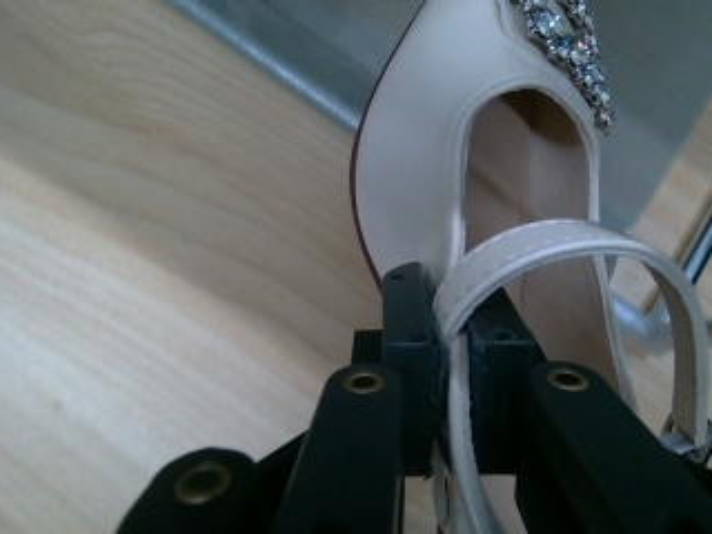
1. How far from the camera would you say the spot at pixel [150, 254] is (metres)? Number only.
0.191
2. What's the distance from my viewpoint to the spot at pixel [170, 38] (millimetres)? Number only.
207
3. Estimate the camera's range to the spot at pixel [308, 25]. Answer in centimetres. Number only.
21.0
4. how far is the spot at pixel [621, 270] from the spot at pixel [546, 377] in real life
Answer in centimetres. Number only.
15.7
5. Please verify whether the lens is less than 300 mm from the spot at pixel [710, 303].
yes
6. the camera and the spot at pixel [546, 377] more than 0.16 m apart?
no
